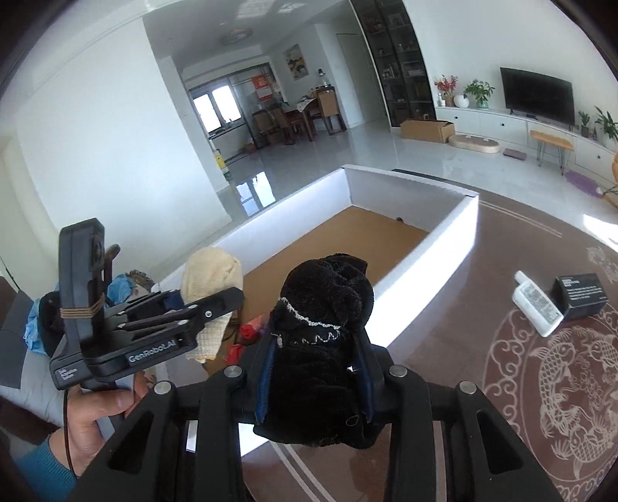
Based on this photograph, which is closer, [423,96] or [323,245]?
[323,245]

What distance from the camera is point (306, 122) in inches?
143.77

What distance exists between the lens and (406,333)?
27.9cm

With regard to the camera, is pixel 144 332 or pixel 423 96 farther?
pixel 423 96

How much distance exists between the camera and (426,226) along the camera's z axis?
391 mm

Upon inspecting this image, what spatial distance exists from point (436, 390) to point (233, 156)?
563.8 centimetres

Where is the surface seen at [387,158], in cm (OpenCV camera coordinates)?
(78.7, -112.6, 224.3)

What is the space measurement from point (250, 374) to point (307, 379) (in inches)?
1.04

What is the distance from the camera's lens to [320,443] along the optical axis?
0.086 metres

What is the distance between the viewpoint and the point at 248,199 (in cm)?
251.0

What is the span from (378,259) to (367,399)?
1.109 ft

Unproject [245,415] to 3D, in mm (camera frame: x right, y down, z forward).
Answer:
(-22, 50, 65)

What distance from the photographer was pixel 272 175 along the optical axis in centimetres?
291.2

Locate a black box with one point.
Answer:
[579, 295]

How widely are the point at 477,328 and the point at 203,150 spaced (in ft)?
11.362

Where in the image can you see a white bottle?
(537, 305)

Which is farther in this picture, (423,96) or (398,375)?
(423,96)

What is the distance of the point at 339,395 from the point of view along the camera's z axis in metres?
0.088

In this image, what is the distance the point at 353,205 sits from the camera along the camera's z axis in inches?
21.59

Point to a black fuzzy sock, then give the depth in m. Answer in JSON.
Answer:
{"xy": [324, 321], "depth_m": 0.113}
